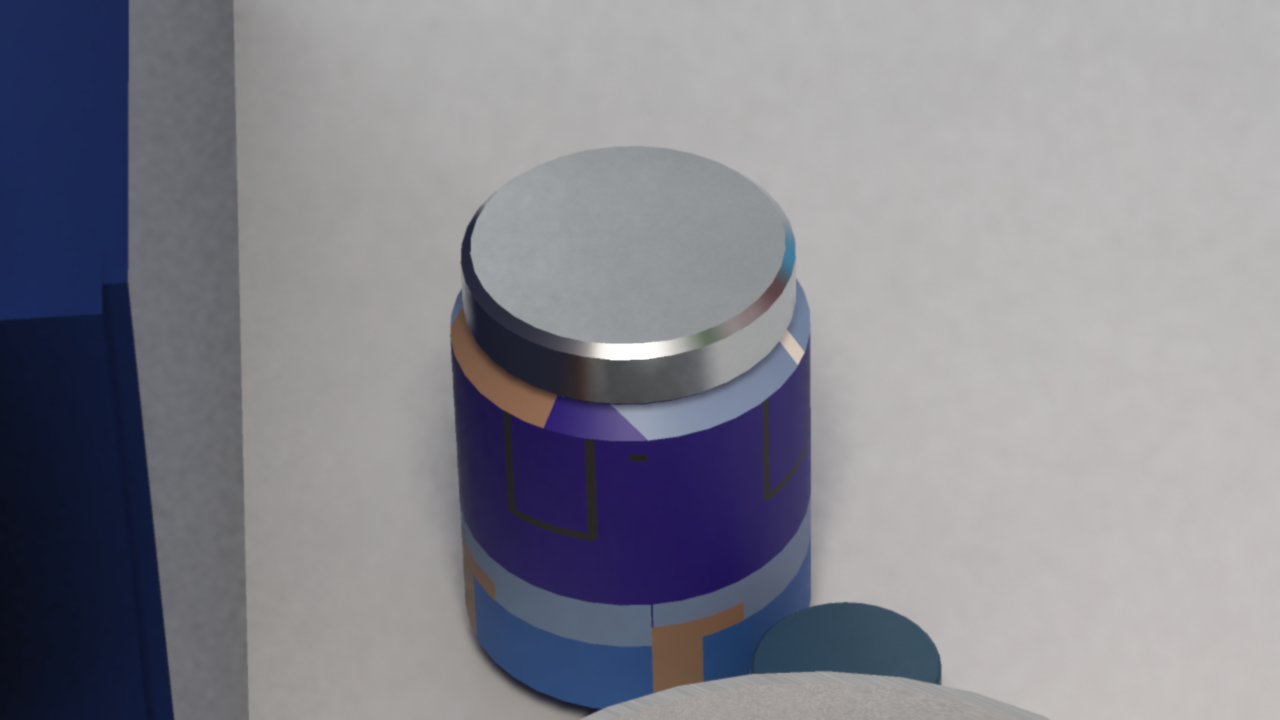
Compared with pixel (1199, 57), is the jar at (631, 423) farther from the camera? (yes/no)
=> No.
The jar at (631, 423) from pixel (801, 620), distance?
=> 6.1 centimeters.
Quick one: depth of pixel (1054, 241)?
=> 121.5 centimeters.
How far is pixel (761, 254) from where the picture was taken?
=> 106.0 centimeters.
For this image, determine the depth of pixel (1255, 106).
=> 125.1 centimeters.
